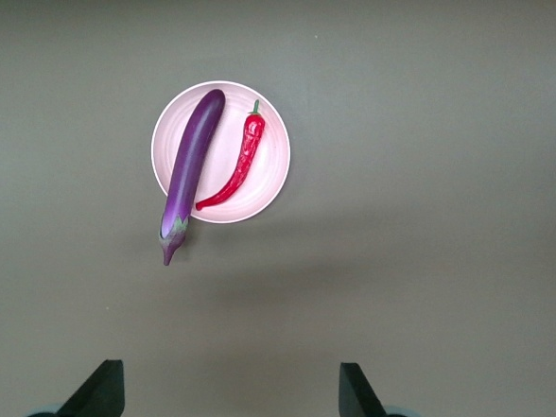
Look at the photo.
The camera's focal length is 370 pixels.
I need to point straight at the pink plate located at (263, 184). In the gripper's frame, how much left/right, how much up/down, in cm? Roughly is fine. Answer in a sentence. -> In the tool frame, pointing the fingers straight at the pink plate located at (263, 184) calls for a shift of 2 cm to the right and 10 cm up.
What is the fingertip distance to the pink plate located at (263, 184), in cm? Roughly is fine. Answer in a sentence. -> Measured at the fingertips, my distance to the pink plate is 40 cm.
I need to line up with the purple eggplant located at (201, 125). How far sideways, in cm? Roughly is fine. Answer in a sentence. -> Centering the tool tip on the purple eggplant calls for a sideways translation of 6 cm to the left.
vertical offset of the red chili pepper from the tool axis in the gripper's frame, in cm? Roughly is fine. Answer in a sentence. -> On the wrist cam picture, the red chili pepper is away from where the fingers aim, vertically, by 18 cm up.
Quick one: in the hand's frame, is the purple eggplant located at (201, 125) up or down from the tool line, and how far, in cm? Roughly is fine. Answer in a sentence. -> For the arm to point straight at the purple eggplant located at (201, 125), its up/down shift in the gripper's own frame is 18 cm up.
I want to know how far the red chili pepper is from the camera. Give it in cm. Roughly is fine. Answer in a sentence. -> In camera coordinates, the red chili pepper has a depth of 51 cm.
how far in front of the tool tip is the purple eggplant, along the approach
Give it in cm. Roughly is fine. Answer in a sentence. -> The approach-axis offset between the TCP and the purple eggplant is 35 cm.
